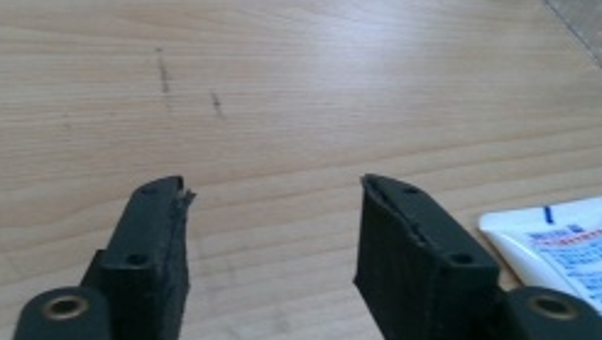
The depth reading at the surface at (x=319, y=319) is 18.1 cm.
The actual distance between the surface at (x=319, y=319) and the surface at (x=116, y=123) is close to 11.3 cm.
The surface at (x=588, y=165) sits 26.2 cm from the camera.
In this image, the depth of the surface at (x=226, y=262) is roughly 18.6 cm.
